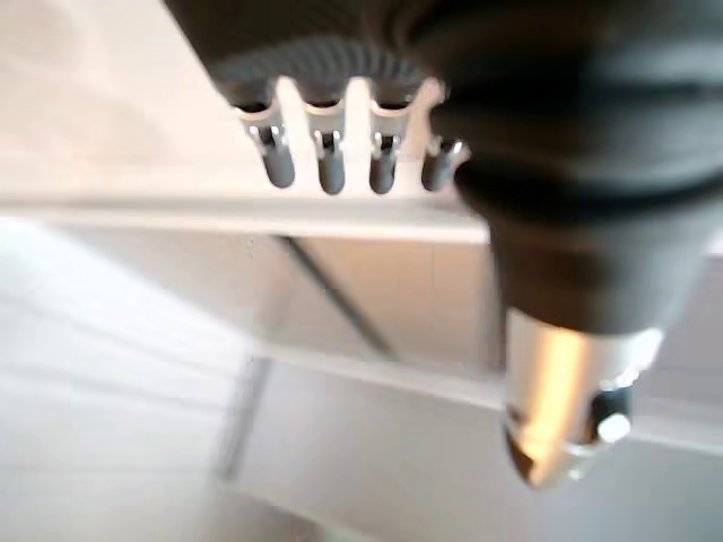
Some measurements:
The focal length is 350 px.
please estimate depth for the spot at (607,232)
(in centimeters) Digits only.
6.5
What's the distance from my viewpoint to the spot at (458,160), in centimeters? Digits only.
15.9
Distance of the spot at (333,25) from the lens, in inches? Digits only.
2.8
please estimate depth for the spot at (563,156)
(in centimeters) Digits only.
6.0
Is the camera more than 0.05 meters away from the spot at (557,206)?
yep
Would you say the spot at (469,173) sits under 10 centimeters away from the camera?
yep
